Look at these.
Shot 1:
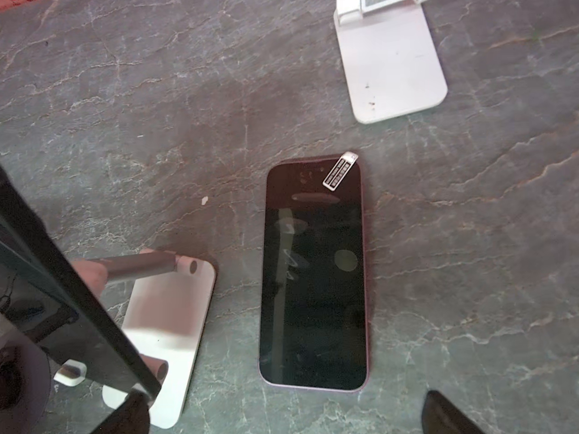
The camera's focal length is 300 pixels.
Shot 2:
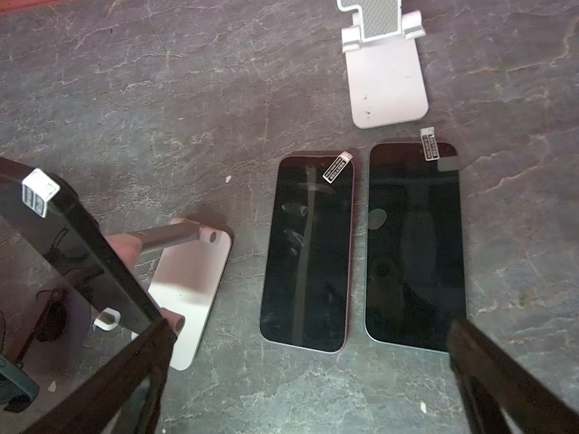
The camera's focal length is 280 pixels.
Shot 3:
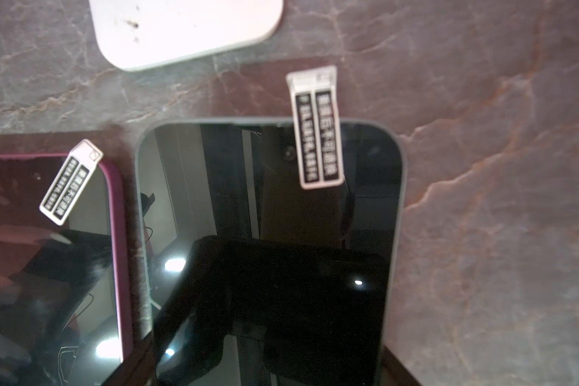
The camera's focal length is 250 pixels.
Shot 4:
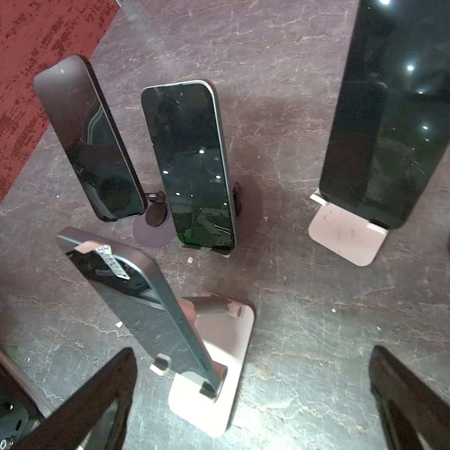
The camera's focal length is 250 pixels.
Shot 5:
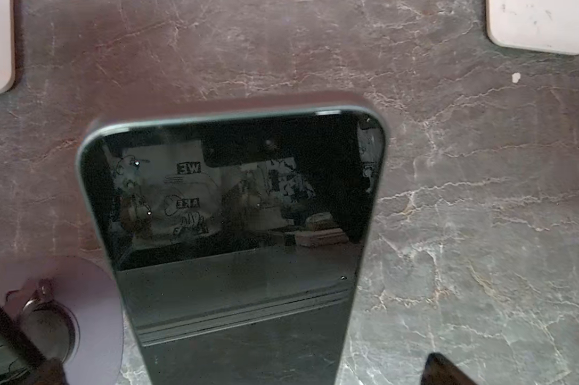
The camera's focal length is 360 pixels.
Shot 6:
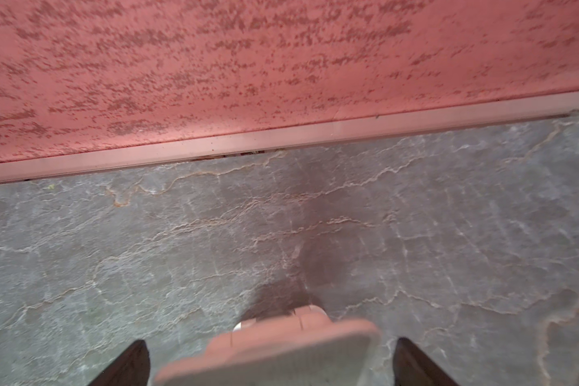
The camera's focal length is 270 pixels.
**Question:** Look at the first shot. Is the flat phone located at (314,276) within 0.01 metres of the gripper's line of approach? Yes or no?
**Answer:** no

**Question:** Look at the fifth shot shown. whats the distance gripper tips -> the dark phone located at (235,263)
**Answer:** 0.03 metres

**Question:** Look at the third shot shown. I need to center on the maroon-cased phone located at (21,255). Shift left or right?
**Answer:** left

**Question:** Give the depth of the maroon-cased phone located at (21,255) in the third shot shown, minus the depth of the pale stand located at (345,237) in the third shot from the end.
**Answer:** -0.15 metres

